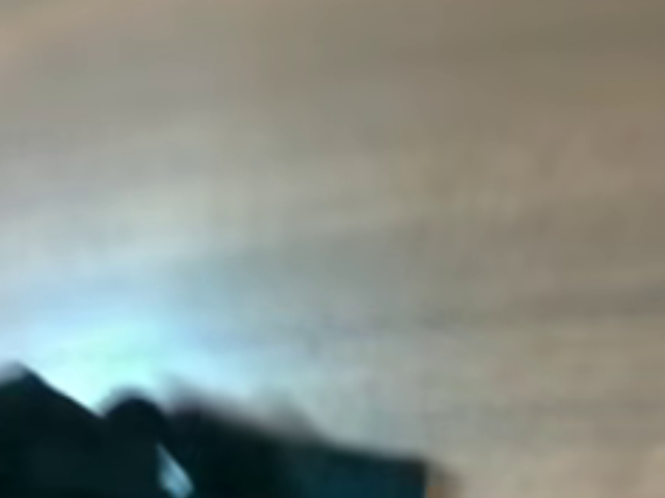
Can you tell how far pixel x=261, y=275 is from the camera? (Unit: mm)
453 mm.
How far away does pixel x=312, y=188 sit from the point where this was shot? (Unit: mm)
455 mm.
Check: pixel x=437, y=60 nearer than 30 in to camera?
Yes.
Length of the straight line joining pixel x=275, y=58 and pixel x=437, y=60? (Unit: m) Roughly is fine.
0.09 m.
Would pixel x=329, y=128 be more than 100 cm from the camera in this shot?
No.
